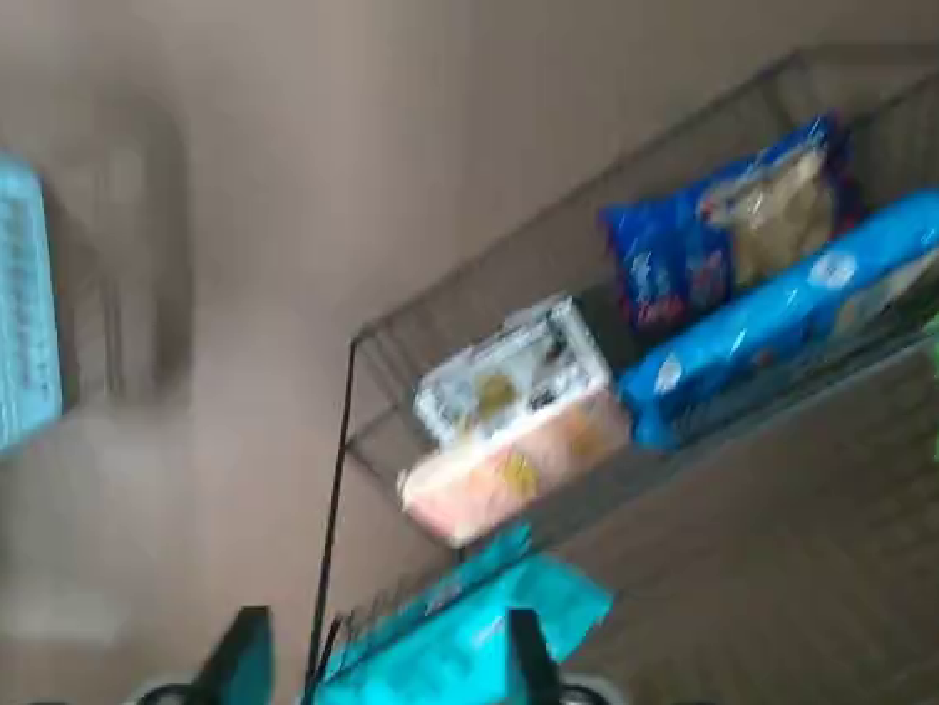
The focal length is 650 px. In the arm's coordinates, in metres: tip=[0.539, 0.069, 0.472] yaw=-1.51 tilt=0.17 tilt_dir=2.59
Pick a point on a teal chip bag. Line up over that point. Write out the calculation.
Teal chip bag: at (451, 660)
Going straight down, the gripper lands at: (468, 339)
Gap right in the picture ≈ 0.009 m, ignoring height (the point only appears left of the landing spot because of the viewpoint)
Gap up in the picture ≈ -0.066 m
Picture right, in the arm's axes = (cos(yaw), sin(yaw)) = (cos(-1.51), sin(-1.51)) = (0.061, -0.998)
Picture up, in the arm's axes = (-sin(yaw), cos(yaw)) = (0.998, 0.061)
Move = gap right * picture right + gap up * picture up = 0.009 * (0.061, -0.998) + (-0.066) * (0.998, 0.061) = (-0.065, -0.013) m
Goal = tip + move = (0.539, 0.069) + (-0.065, -0.013) = (0.474, 0.056) m
Distance to move = sqrt((-0.065)^2 + (-0.013)^2) = 0.066 m
Lined up before the move (within 0.02 m)? 0.066 >= 0.02, so no
